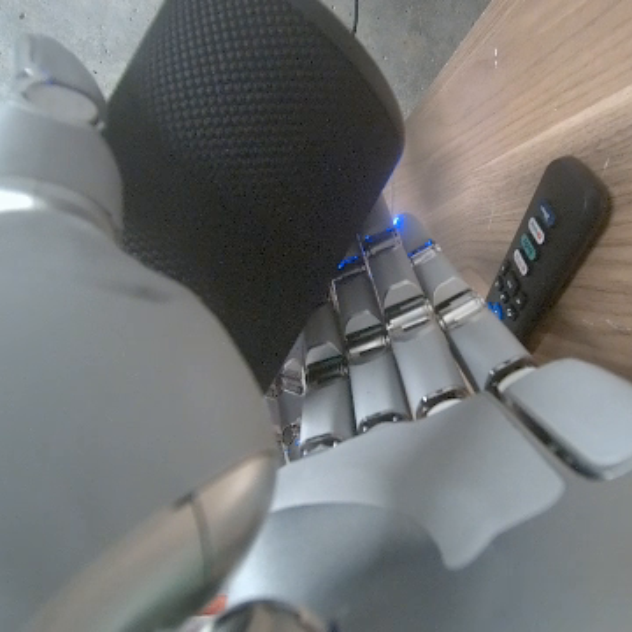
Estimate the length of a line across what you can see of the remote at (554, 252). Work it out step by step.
Physical span ~ 3.4 cm
Opposite edges: (518, 231), (579, 267)
Span in pixels = sqrt((579 - 518)**2 + (267 - 231)**2) = 71 px
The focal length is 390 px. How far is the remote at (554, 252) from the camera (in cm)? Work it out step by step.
Distance = focal length * physical span / span in pixels = 390 * 3.4 / 71 = 18.7 cm
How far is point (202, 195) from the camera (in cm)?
8.5
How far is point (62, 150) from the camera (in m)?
0.065
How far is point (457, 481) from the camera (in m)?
0.061
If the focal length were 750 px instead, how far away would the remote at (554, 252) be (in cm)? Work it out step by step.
Distance = focal length * physical span / span in pixels = 750 * 3.4 / 71 = 35.9 cm
